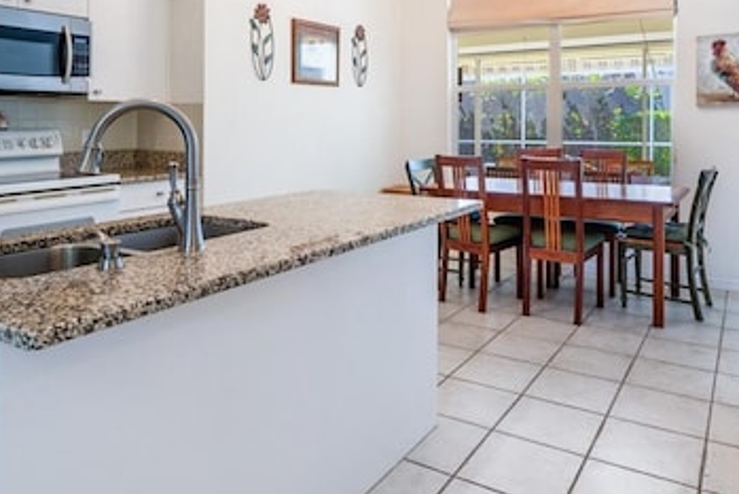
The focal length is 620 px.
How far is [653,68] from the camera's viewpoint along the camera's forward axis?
15.2 feet

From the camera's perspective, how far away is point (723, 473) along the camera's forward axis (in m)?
2.17

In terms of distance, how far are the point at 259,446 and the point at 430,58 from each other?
4470 millimetres

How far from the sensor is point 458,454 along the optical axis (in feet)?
7.61

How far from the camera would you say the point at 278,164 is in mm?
4147

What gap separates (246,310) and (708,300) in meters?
3.39

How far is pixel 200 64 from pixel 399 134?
249cm

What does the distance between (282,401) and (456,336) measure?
77.1 inches

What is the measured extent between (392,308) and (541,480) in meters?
0.75

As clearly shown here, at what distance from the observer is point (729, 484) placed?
82.8 inches

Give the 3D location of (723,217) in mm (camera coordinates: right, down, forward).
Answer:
(2515, -223, 4376)

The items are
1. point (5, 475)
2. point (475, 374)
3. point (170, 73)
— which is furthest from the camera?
point (170, 73)

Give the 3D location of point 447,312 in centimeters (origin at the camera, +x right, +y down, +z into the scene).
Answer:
(49, 39, 393)

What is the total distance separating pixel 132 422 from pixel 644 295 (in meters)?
3.57

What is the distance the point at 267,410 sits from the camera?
1.65 meters

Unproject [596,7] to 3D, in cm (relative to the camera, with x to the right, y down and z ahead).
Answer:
(173, -183, 454)

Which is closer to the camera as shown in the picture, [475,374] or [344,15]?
[475,374]

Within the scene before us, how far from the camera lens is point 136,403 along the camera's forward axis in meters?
1.31

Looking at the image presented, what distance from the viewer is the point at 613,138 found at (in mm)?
4914

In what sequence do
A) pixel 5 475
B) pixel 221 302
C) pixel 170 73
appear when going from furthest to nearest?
pixel 170 73 > pixel 221 302 > pixel 5 475

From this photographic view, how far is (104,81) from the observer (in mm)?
3323

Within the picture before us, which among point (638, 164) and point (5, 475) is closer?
point (5, 475)
